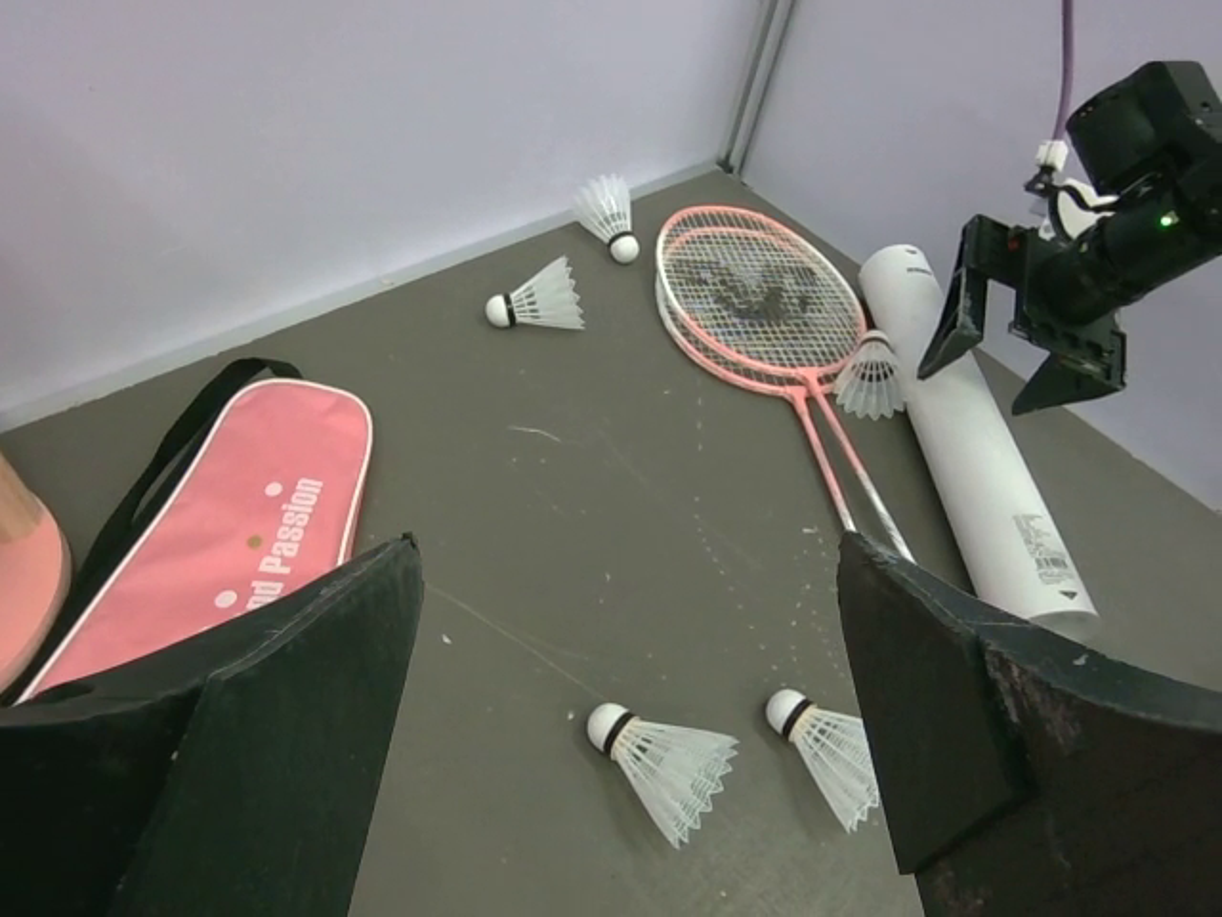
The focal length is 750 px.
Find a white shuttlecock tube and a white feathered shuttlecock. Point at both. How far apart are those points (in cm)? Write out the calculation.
White shuttlecock tube: at (1016, 554), depth ≈ 50.1 cm
White feathered shuttlecock: at (829, 740), depth ≈ 43.8 cm
Gap in the image plane ≈ 17.7 cm
Depth gap = 50.1 − 43.8 = 6.3 cm
Straight-line distance = √(gap in the image plane² + depth gap²) = √(17.7² + 6.3²) = 18.8 cm
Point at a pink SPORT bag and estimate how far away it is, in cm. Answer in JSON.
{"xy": [249, 516], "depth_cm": 46.0}
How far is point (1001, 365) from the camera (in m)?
0.728
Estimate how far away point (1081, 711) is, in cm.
6.7
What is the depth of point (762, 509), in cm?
56.3
